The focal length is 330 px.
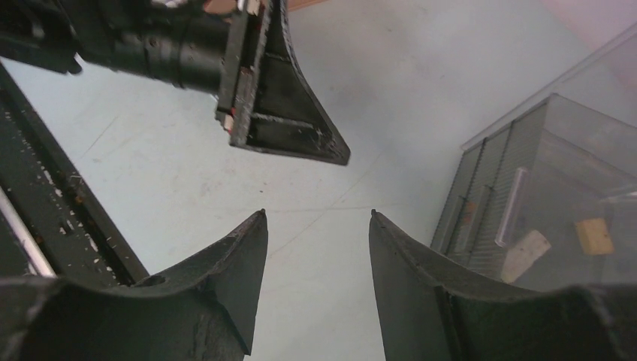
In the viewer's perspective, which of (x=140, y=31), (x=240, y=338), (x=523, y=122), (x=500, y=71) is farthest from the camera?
(x=500, y=71)

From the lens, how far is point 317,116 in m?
0.225

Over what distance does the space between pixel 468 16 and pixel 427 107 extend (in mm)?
182

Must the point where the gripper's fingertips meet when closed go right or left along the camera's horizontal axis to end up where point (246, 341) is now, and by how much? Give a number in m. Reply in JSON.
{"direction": "left", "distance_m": 0.023}

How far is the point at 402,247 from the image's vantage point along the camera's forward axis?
0.100 m

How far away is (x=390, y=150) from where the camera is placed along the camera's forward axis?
434 millimetres

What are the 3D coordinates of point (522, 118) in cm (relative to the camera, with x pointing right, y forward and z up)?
(20.2, 32.3, 6.2)

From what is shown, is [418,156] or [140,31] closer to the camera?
[140,31]

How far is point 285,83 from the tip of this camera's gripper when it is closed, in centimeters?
10.5

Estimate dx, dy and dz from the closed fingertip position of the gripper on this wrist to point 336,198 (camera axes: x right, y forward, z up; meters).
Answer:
(0.022, 0.261, -0.005)

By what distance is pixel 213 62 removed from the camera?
227 millimetres

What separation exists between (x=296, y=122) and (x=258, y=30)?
65 mm

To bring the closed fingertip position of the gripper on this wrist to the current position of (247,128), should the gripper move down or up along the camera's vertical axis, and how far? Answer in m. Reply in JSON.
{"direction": "up", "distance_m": 0.050}

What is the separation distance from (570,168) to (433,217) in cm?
15.4

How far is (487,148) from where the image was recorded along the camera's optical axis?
0.372m

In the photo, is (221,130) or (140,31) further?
(221,130)

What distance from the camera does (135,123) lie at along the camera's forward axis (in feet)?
1.343

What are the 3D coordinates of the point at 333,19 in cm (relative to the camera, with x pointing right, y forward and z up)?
(1.8, 47.8, 23.8)

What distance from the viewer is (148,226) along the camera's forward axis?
14.95 inches

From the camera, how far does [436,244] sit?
0.381 meters

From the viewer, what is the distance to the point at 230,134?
0.208m

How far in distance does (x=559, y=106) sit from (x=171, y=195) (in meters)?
0.419

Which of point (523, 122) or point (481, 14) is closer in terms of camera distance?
point (523, 122)

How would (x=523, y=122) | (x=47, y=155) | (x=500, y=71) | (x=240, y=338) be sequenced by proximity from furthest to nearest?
(x=500, y=71), (x=47, y=155), (x=523, y=122), (x=240, y=338)

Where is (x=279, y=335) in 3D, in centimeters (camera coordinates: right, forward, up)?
(-4.7, 36.5, -17.4)

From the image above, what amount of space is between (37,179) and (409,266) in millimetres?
464

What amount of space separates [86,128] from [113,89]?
2.37 inches
